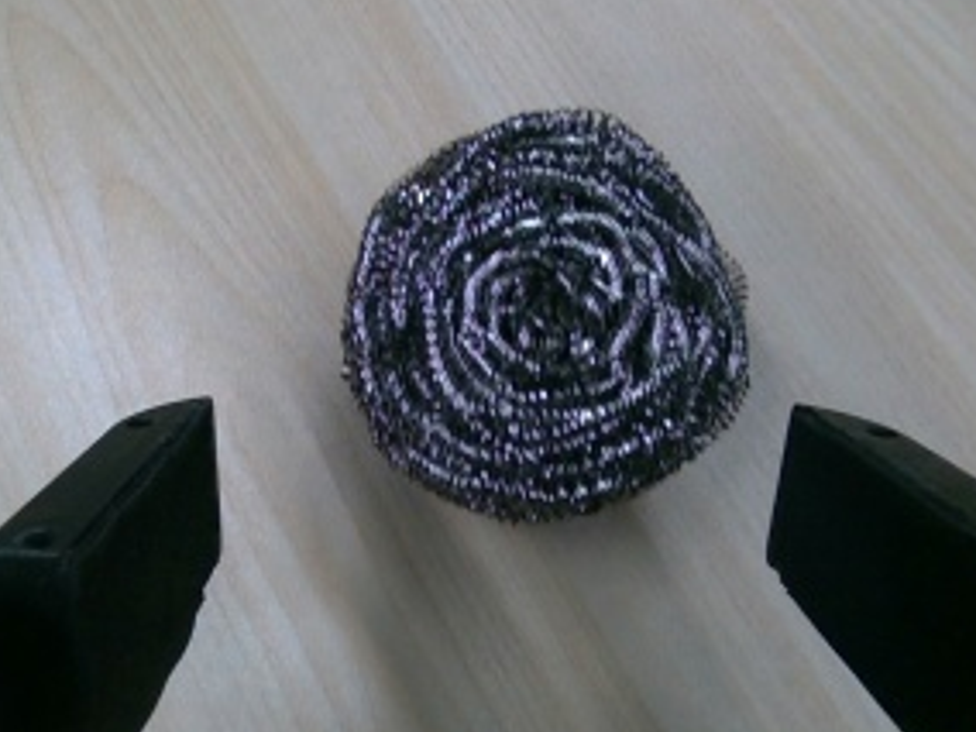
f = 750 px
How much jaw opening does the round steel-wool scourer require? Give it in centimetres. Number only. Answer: 5.5
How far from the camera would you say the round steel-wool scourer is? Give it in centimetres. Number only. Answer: 9.9
